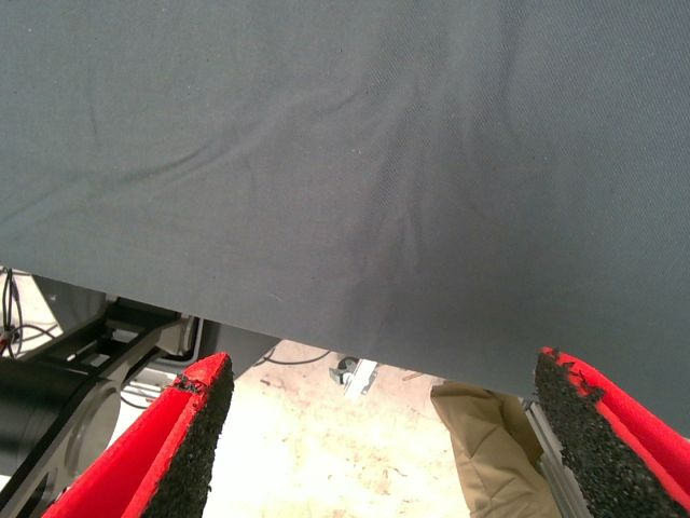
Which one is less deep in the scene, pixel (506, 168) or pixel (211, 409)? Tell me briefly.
Pixel (211, 409) is nearer the lens.
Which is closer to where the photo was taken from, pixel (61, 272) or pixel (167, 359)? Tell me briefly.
Looks like pixel (61, 272).
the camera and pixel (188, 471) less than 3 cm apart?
No.
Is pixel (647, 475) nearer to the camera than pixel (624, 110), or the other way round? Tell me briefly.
Going with pixel (647, 475).
